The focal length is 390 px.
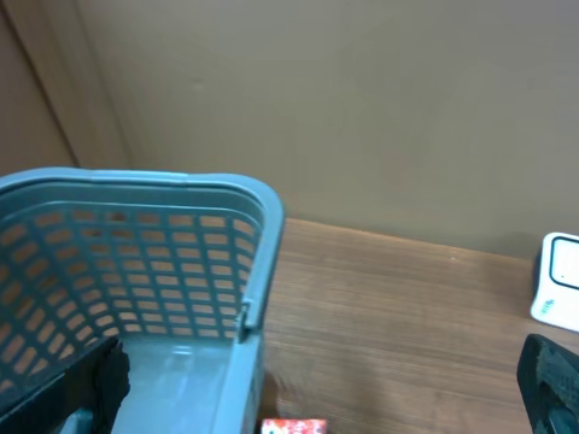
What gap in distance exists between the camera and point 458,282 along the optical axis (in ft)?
2.046

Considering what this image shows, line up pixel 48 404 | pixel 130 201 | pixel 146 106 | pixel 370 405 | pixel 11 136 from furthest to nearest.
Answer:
pixel 146 106, pixel 11 136, pixel 370 405, pixel 130 201, pixel 48 404

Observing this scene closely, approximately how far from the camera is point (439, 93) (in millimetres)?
548

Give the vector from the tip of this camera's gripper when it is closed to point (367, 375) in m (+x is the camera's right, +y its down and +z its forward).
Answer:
(0.097, 0.179, 0.422)

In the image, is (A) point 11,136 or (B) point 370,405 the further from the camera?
(A) point 11,136

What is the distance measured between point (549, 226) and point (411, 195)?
0.235 m

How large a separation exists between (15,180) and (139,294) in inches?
7.15

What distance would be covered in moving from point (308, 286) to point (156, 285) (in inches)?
9.94

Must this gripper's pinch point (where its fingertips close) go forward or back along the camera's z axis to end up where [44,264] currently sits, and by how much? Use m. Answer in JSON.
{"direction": "forward", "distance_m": 0.351}

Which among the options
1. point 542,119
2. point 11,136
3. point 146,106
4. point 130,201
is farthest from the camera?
point 146,106

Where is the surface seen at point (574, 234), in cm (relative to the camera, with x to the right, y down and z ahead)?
(47.9, 2.9, 61.3)

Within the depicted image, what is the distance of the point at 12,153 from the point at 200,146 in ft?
0.926

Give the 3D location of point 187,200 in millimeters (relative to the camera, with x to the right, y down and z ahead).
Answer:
(-100, -16, 398)

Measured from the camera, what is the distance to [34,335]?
1.461ft

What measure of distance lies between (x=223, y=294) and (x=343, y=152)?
31.7cm

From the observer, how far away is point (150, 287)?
1.580 feet

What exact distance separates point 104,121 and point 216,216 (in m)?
0.481

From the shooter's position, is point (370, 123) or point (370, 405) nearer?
point (370, 405)

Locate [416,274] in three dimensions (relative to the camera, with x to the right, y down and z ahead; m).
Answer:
(0.215, 0.097, 0.644)

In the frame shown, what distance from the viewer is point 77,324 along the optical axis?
0.502 m

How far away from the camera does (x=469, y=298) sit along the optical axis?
599 mm

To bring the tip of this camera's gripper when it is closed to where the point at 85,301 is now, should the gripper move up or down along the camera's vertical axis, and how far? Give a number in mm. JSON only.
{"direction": "down", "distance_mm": 69}

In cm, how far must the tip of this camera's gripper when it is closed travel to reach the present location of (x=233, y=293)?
38.2

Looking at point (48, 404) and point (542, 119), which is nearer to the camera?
point (48, 404)

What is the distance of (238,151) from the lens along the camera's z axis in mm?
731

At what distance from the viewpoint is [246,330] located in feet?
0.858

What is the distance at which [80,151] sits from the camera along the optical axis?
723 mm
